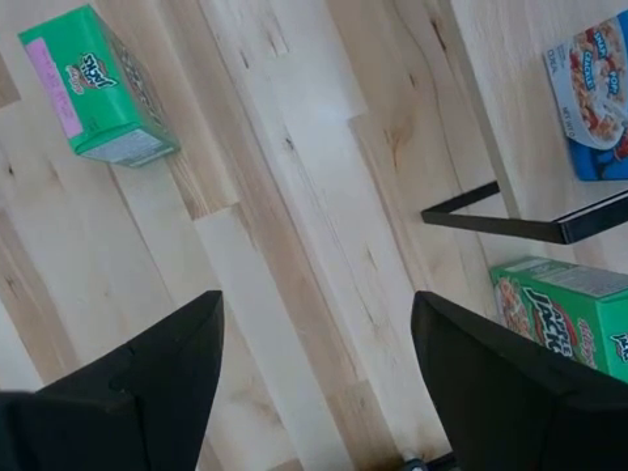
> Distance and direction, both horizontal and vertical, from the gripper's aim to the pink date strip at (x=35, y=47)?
14.3 centimetres to the left, 7.3 centimetres up
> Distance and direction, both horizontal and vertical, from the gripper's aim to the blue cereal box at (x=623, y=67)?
13.8 centimetres to the right, 6.2 centimetres up
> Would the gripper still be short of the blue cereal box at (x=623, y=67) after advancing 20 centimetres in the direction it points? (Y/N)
N
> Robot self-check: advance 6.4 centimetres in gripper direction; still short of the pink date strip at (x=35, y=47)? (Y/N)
Y
